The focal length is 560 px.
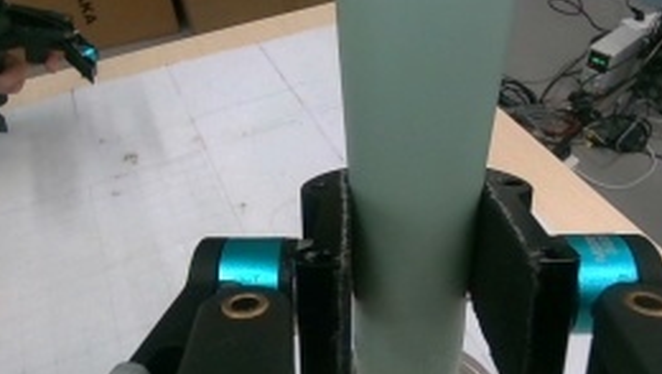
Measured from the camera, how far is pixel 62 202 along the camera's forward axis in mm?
571

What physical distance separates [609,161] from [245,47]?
45.78 inches

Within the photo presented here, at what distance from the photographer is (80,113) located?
0.69m

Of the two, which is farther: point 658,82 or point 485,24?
point 658,82

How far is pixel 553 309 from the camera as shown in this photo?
0.239 feet

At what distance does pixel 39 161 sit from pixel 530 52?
1692mm

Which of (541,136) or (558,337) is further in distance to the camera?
(541,136)

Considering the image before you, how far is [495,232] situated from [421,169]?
0.053 ft

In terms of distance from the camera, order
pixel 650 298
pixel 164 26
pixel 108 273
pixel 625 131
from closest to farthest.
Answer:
pixel 650 298 < pixel 108 273 < pixel 625 131 < pixel 164 26

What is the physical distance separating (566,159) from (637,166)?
0.619 feet

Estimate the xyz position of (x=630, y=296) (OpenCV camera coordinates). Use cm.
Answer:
(3.7, 1.4, 6.6)

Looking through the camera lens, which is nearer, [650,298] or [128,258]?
[650,298]

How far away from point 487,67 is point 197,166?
0.54 m

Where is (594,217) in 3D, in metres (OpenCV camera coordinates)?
(0.249, 0.029, 0.512)

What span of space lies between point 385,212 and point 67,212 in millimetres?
541

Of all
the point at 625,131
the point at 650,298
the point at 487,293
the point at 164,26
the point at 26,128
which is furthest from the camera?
the point at 164,26

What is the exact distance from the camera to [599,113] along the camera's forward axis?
159.2 cm

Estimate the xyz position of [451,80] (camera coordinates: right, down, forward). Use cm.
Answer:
(1.7, -1.5, 7.7)

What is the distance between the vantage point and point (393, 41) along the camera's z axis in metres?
0.07

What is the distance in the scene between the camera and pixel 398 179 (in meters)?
0.09

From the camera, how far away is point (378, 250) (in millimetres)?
95

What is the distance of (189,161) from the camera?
604 mm

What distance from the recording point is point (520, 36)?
6.487 ft
